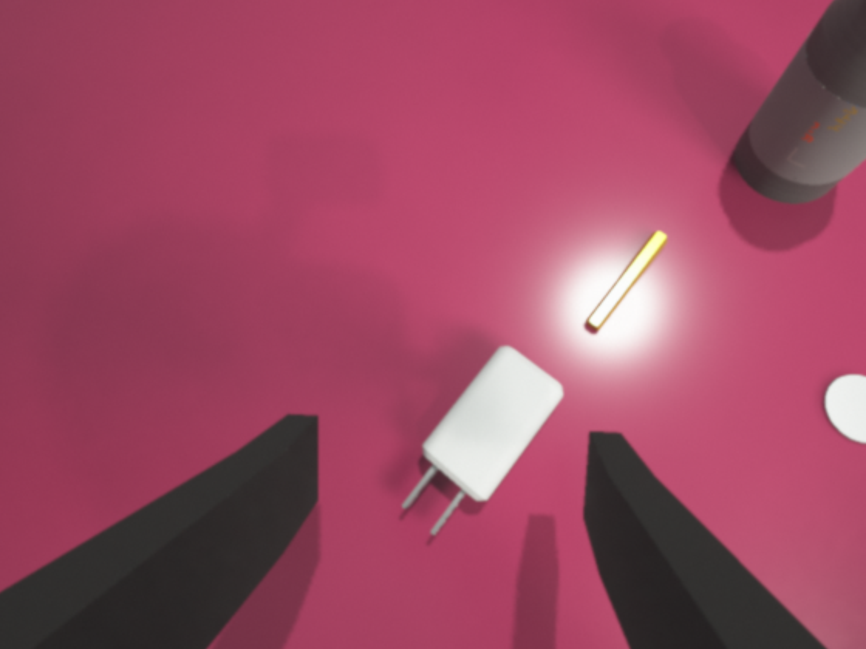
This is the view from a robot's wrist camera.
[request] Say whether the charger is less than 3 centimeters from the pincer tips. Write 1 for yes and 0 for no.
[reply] 0
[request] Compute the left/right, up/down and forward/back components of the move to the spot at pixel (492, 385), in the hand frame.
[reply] Right 1.0 centimeters; up 0.6 centimeters; forward 4.7 centimeters
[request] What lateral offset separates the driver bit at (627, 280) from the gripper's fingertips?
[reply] Right 6.2 centimeters
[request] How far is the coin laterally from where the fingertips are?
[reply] Right 14.0 centimeters
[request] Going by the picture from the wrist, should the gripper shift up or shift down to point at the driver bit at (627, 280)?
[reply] Up
